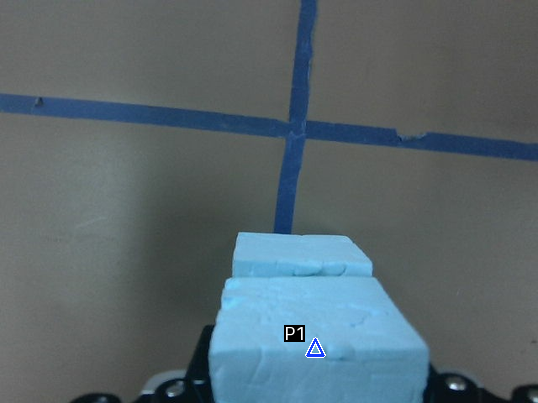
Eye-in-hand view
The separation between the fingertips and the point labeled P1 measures 5 cm.
